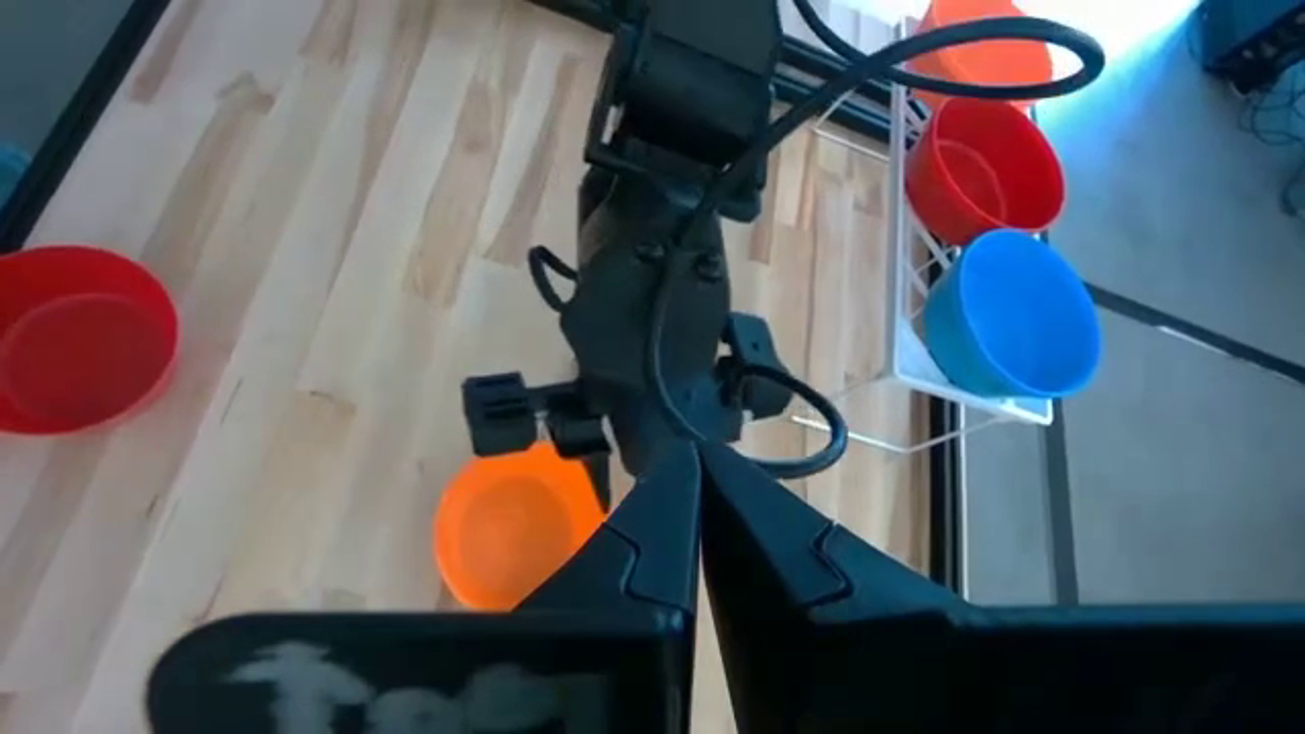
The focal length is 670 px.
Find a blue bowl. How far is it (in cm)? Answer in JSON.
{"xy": [1012, 329], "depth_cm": 48.8}
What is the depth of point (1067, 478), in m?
1.845
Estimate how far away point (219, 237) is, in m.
0.477
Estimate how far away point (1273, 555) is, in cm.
201.9
